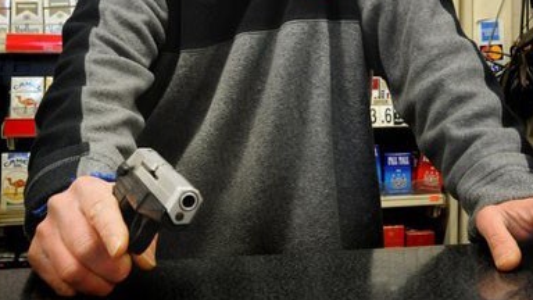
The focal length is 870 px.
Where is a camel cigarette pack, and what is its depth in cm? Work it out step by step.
Location: (13, 181)
Edge pixels: (7, 210), (15, 153)
Span in pixels = √((15 − 7)² + (210 − 153)²) = 58 px
True span ≈ 8.5 cm
Depth = focal length × true span ÷ span in pixels = 870 × 8.5 ÷ 58 = 127.5 cm
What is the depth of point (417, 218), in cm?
153.9
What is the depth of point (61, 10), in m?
1.293
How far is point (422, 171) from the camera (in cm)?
145.7
